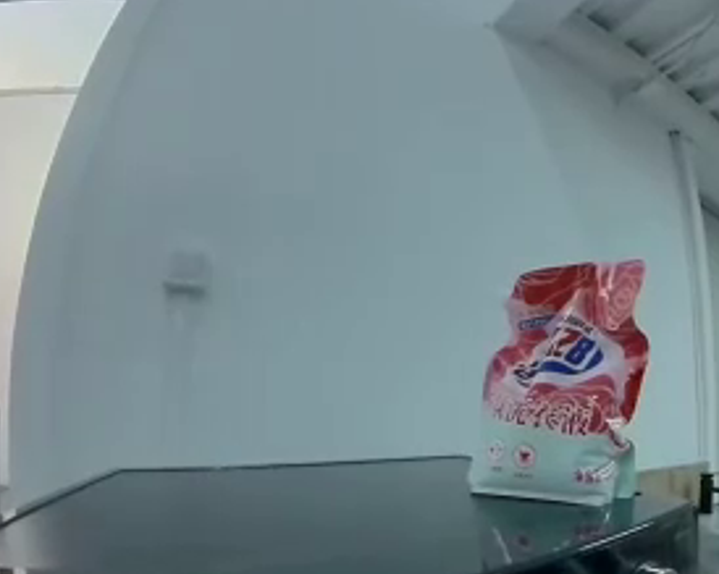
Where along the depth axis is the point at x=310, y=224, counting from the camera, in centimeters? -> About 104.3 cm
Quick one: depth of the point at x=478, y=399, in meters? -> About 1.029 m
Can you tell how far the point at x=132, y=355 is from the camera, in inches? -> About 33.8 in
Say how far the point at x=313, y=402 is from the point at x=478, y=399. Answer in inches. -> About 17.8 in
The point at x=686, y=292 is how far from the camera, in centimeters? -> About 147.6 cm
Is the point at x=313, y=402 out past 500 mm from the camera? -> Yes
